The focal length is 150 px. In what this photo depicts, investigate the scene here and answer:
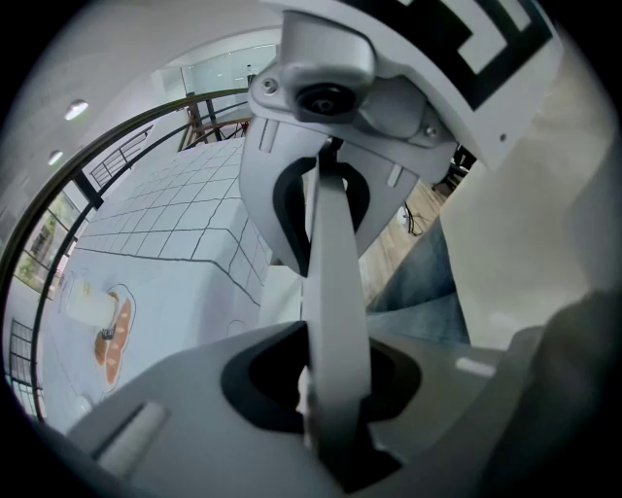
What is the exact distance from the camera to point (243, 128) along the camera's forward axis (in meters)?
1.47

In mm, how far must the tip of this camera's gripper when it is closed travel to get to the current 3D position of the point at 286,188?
96

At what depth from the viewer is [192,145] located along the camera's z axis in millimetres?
885

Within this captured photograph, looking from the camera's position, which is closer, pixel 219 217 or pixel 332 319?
pixel 332 319

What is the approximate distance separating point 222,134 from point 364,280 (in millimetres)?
2040

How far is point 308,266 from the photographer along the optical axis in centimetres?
11.0

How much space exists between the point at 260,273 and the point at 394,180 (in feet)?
1.05

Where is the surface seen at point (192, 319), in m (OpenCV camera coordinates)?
(-0.120, 0.070, 0.112)

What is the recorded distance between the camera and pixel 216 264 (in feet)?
0.50

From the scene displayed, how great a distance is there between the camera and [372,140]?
54mm

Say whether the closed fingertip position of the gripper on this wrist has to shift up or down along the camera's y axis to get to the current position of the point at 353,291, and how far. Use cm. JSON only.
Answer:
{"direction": "up", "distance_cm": 3.1}

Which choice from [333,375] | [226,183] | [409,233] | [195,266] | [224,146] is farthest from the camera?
[409,233]

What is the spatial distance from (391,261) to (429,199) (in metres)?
1.23

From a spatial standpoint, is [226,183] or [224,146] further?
[224,146]

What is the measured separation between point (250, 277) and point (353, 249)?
22.6 centimetres

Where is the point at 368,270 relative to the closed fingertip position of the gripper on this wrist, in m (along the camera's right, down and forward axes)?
(0.363, 0.099, 0.853)

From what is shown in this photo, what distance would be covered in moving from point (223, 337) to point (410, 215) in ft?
5.36

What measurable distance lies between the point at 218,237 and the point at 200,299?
79mm

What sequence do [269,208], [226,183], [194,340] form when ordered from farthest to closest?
[226,183] > [194,340] > [269,208]

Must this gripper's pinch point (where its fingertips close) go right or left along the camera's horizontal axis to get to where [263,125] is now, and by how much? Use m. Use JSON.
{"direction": "left", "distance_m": 0.031}

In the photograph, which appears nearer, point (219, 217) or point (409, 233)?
point (219, 217)

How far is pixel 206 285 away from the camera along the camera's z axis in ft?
0.44

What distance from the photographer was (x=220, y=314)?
0.15m

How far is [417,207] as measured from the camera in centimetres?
139.7

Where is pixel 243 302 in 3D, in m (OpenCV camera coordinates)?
(-0.117, 0.089, 0.219)

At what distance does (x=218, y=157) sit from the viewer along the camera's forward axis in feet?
1.04

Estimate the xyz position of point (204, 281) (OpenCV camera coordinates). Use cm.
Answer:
(-11.9, 3.6, 13.5)
